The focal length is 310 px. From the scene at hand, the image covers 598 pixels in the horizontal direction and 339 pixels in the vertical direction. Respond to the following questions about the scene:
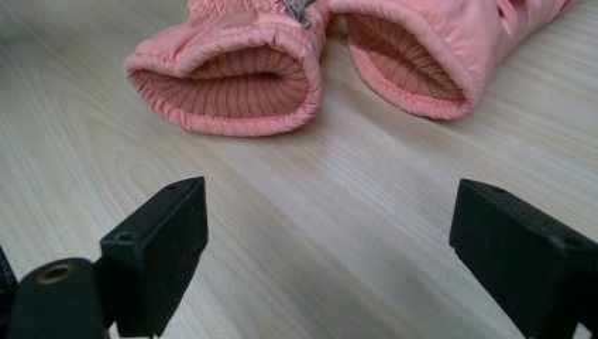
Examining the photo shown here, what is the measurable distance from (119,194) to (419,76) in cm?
16.4

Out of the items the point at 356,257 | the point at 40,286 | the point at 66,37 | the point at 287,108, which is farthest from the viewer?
the point at 66,37

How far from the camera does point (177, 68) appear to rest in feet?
0.44

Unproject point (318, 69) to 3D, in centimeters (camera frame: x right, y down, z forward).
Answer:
(0.8, -4.2, 13.0)

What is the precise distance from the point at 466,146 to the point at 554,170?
0.122 ft

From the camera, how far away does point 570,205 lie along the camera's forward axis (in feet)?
0.41

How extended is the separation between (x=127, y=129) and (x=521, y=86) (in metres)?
0.22

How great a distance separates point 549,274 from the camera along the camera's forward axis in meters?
0.06

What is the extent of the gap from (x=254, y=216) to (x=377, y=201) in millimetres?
57

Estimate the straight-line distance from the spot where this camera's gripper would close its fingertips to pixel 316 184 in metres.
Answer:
0.04

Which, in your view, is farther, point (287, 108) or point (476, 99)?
point (287, 108)

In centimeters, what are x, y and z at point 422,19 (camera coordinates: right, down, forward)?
(5.0, -6.1, 12.4)

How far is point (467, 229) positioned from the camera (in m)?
0.09

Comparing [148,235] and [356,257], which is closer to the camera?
[148,235]

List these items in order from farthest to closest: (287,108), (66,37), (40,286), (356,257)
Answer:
(66,37) → (287,108) → (356,257) → (40,286)

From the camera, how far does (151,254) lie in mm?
63

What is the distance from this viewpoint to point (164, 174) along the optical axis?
0.531 feet

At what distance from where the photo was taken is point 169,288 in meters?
0.07

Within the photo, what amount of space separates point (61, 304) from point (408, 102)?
0.15 metres

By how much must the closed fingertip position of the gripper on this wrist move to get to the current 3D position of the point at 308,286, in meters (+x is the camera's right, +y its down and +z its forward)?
(-0.005, 0.041, 0.013)

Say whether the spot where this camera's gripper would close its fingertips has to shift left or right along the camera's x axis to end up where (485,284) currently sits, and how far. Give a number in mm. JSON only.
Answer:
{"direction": "right", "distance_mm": 40}

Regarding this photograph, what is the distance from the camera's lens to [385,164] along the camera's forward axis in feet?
0.48

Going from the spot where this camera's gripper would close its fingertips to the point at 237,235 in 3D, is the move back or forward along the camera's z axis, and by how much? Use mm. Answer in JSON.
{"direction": "forward", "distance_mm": 28}

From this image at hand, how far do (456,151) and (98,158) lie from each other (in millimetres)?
191

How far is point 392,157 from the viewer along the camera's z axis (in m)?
0.15

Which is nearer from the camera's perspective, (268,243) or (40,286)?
(40,286)

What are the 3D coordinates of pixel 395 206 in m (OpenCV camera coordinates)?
(0.043, 0.017, 0.136)
